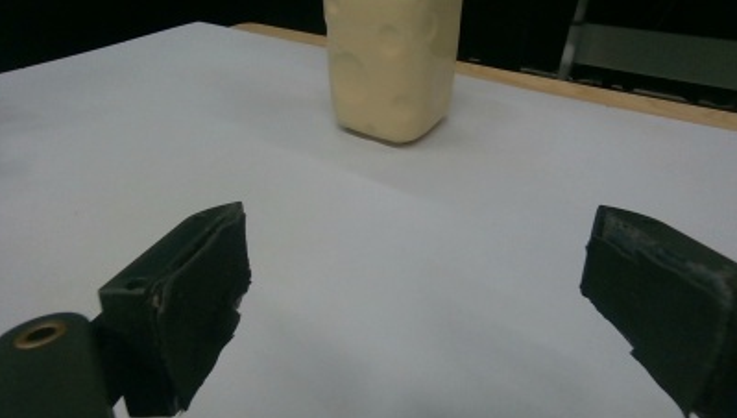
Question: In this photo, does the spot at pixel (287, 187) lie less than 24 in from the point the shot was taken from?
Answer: yes

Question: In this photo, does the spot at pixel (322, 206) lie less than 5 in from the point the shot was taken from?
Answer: no

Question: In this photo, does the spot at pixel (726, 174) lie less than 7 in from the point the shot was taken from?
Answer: no

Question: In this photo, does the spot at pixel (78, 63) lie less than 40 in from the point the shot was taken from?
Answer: yes

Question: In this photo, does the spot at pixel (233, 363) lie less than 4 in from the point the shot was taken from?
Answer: no

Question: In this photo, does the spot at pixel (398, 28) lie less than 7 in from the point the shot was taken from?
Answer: no

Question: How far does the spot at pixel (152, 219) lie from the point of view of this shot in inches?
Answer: 10.0

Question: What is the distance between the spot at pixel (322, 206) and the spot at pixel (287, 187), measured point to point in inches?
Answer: 1.3

